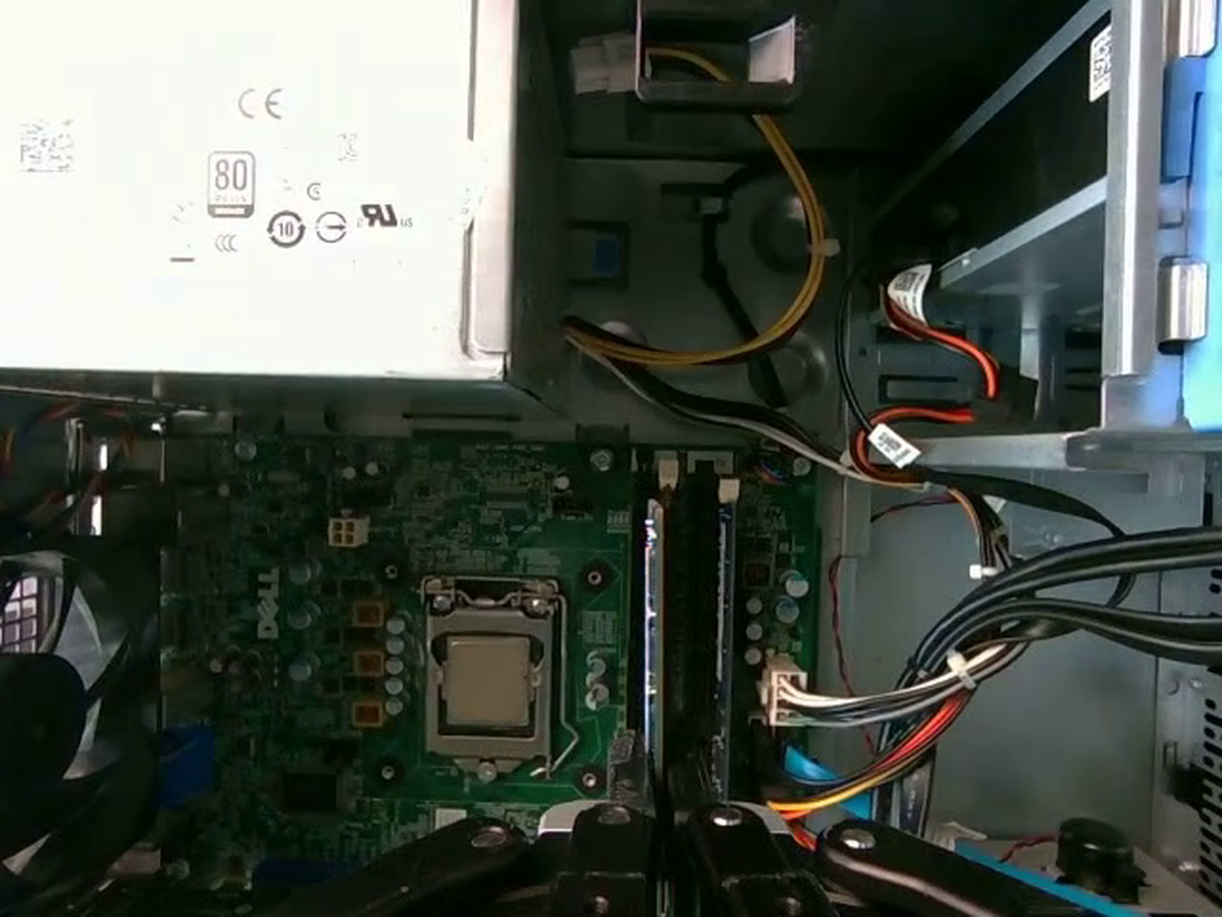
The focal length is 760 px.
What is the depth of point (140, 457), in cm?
25.2
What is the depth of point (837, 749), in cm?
28.0
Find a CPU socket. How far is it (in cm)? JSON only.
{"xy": [489, 629], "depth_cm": 27.3}
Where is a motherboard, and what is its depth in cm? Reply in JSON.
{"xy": [405, 621], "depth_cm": 27.5}
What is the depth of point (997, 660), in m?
0.217
